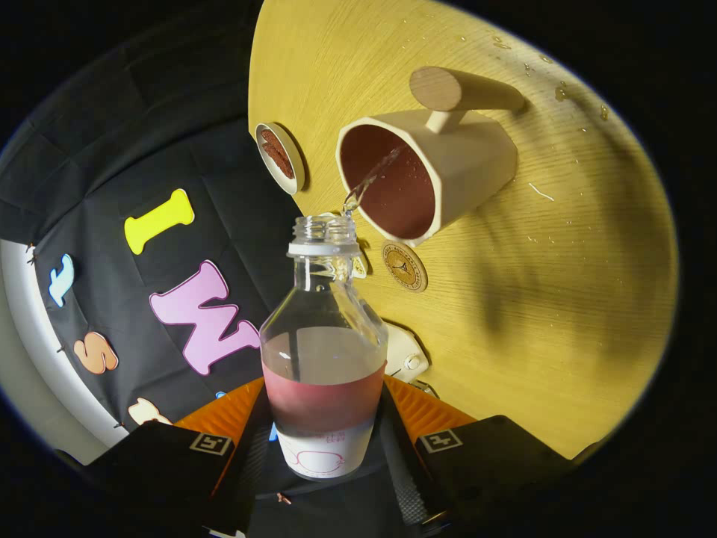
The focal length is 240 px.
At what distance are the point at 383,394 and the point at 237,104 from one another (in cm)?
112.7

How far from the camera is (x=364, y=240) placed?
1.537 ft

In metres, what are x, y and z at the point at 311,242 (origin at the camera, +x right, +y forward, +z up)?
(-0.020, 0.102, 0.013)

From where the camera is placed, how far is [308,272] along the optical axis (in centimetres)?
10.4

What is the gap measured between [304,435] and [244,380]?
2.509 feet

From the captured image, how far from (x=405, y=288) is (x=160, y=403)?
3.291 feet

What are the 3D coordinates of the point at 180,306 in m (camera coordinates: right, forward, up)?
(-0.580, 0.640, -0.138)

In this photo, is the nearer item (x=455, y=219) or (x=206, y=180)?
(x=455, y=219)

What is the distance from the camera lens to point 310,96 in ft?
0.89

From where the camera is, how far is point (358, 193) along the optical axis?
0.17 m

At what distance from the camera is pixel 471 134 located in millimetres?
109

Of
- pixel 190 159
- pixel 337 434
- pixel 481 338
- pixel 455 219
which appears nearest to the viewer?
pixel 337 434

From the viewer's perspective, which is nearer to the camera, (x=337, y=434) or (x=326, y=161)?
(x=337, y=434)

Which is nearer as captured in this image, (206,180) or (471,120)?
(471,120)

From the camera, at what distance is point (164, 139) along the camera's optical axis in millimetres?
602

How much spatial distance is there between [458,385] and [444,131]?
55.5cm

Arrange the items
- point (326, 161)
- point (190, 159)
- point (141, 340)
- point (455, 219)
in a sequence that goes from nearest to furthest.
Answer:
point (455, 219) → point (326, 161) → point (141, 340) → point (190, 159)

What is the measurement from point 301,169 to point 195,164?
56.7 centimetres

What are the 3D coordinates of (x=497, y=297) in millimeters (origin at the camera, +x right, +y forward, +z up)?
(155, 240, -34)

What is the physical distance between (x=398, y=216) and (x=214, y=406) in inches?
7.08

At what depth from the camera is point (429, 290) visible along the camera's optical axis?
0.37m

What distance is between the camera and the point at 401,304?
505 millimetres

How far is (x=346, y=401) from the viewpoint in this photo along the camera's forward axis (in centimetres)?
9.3
